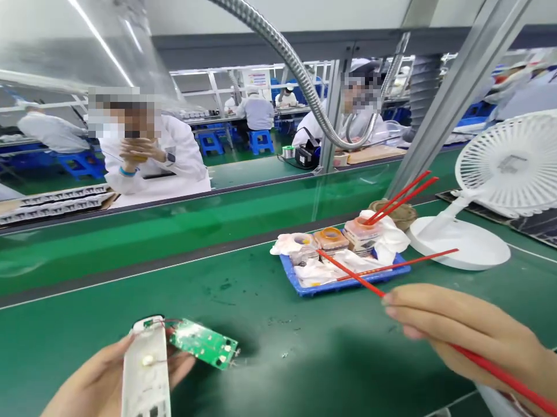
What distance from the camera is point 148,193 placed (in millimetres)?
736

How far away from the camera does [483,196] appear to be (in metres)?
0.301

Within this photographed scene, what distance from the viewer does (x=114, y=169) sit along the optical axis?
2.145 ft

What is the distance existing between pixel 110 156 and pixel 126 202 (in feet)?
0.812

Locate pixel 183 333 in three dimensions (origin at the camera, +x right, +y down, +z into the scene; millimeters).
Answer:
(-113, 196, 207)

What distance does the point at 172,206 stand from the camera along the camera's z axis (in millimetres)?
842

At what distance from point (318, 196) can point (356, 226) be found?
0.598 meters

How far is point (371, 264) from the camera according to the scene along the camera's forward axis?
13.51 inches

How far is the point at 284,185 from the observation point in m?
0.956

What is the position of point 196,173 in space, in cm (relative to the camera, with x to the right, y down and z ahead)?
(-35.3, -20.1, 74.6)

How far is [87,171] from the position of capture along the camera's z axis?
3.031m

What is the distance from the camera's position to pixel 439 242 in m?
0.394

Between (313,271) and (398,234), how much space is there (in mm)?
184

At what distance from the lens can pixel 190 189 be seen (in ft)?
2.342

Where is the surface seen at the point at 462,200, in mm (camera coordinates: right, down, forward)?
(303, -18, 315)
